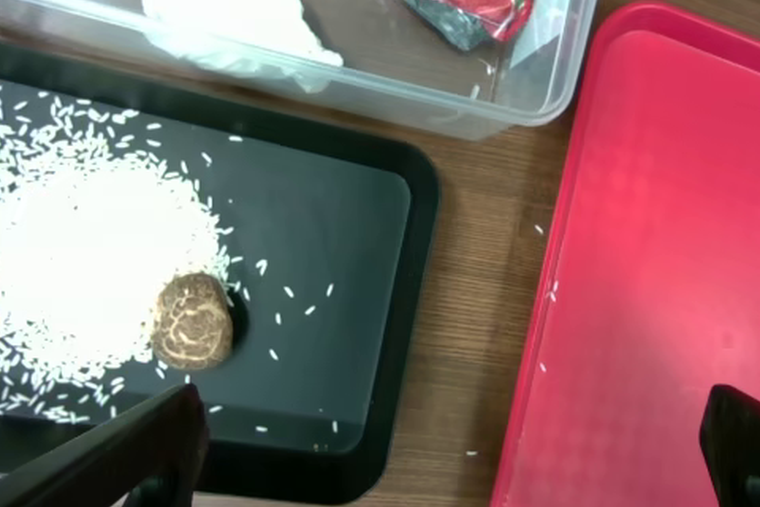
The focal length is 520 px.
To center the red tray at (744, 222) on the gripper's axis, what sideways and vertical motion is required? Right by 20.2 cm / down by 8.1 cm
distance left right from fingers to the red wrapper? Right by 0.9 cm
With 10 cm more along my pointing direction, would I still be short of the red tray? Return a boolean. True
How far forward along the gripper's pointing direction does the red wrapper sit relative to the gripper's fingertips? 23.7 cm
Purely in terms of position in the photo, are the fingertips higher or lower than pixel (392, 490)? Higher
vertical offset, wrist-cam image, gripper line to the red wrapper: Up by 5.7 cm
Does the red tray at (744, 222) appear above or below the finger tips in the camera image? Above
